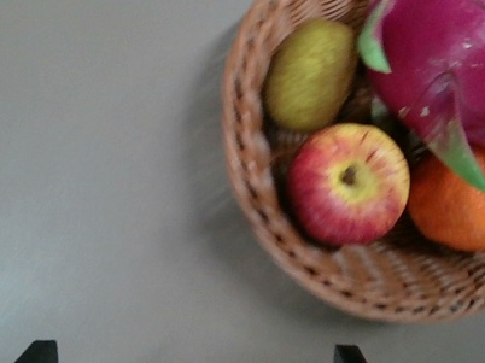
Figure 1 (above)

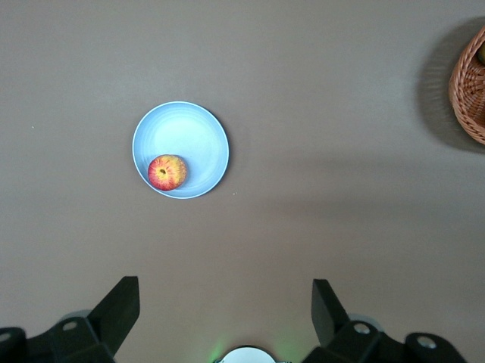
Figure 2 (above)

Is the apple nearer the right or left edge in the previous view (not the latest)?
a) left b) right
b
